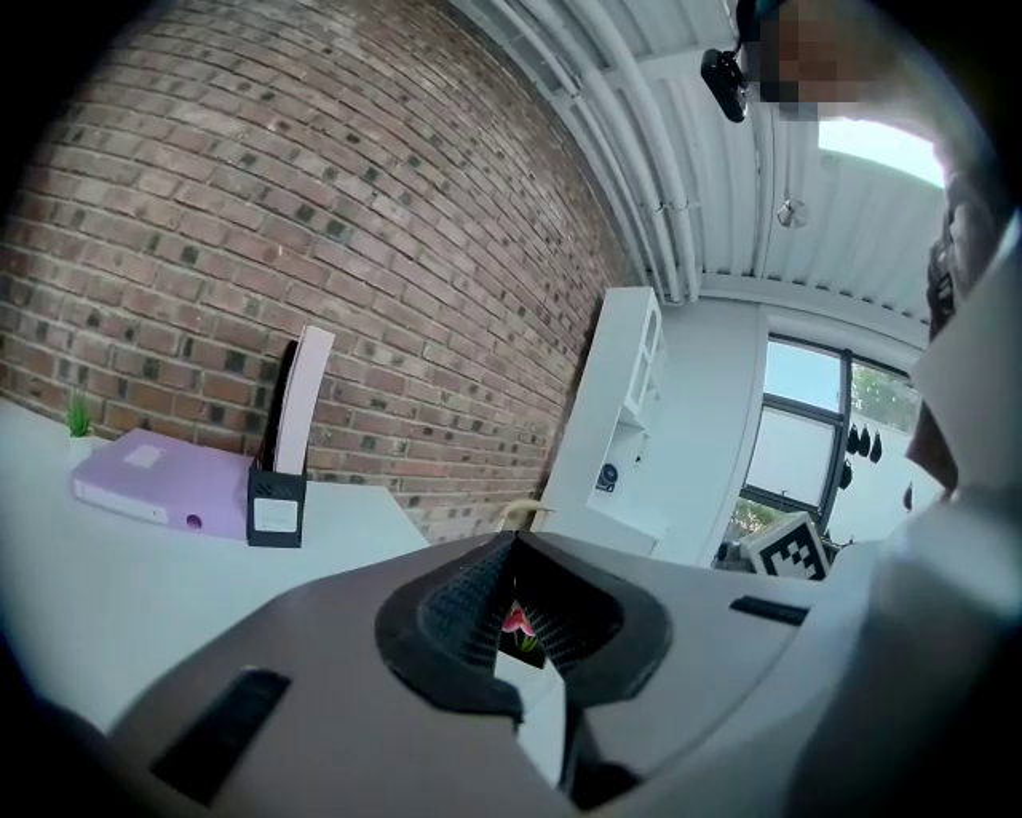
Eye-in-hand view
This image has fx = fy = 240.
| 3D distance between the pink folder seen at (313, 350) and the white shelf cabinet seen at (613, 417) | 45 inches |
